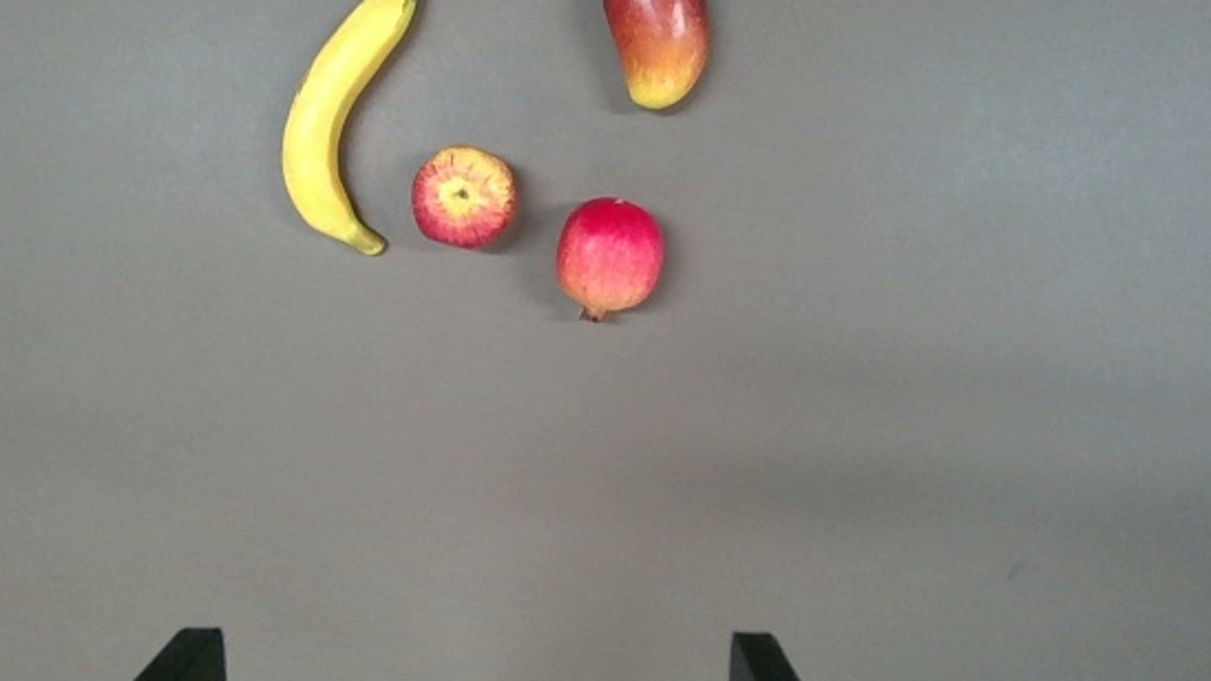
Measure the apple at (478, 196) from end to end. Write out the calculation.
Physical span ≈ 7.2 cm
Edge pixels: (412, 196), (516, 196)
Span in the image = 516 - 412 = 104 px
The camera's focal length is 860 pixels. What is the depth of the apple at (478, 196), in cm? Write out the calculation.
Depth = focal length * physical span / span in the image = 860 * 7.2 / 104 = 59.5 cm
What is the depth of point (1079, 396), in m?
0.636
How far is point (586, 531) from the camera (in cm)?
68.3
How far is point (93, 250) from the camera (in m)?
0.676
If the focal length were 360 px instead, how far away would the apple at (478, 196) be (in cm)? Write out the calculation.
Depth = focal length * physical span / span in the image = 360 * 7.2 / 104 = 24.9 cm
